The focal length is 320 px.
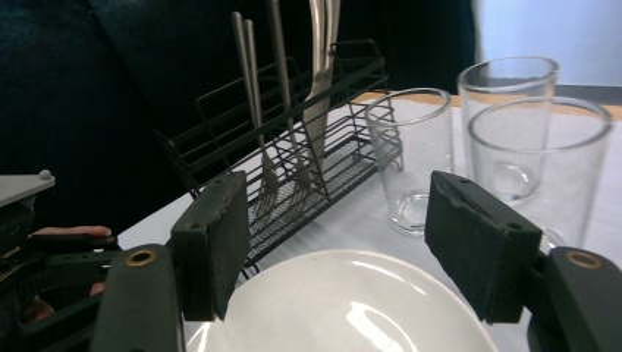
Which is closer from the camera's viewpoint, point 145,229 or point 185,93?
point 145,229

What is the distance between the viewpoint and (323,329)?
0.745 ft

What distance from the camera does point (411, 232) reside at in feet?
0.90

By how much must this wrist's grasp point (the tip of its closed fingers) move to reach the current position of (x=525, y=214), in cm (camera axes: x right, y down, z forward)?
(11.0, 1.3, 6.1)

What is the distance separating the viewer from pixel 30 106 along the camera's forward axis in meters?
0.84

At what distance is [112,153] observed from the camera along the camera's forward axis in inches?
39.43

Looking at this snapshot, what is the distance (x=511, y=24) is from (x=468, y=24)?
199mm

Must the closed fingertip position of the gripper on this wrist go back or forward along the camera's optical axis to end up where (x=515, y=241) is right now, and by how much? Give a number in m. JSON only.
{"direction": "back", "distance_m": 0.045}

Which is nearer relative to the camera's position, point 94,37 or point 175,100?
point 94,37

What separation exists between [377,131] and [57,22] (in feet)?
3.41

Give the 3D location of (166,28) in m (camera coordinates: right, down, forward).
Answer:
(-0.454, -0.469, 1.008)

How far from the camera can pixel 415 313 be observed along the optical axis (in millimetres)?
206

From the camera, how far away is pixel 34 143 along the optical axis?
86.3 centimetres

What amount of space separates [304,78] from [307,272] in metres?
0.20

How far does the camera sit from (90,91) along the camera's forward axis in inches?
36.67

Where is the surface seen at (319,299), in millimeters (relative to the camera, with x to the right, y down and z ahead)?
(8, 96, 246)

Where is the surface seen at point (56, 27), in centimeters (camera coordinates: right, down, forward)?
(-68.7, -40.5, 86.0)

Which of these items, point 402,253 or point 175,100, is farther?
point 175,100

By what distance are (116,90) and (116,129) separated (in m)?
0.12

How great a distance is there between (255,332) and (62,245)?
5.98 inches

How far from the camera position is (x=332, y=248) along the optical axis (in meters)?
0.29

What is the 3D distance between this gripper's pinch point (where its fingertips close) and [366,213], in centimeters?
21.3

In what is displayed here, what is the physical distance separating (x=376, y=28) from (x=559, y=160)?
4.782ft

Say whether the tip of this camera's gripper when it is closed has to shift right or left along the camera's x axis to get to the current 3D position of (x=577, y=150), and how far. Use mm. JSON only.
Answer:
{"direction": "right", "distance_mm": 116}

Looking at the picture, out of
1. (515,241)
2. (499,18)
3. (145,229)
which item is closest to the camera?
(515,241)

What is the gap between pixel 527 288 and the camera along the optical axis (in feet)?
0.22

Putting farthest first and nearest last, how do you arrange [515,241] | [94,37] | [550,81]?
1. [94,37]
2. [550,81]
3. [515,241]
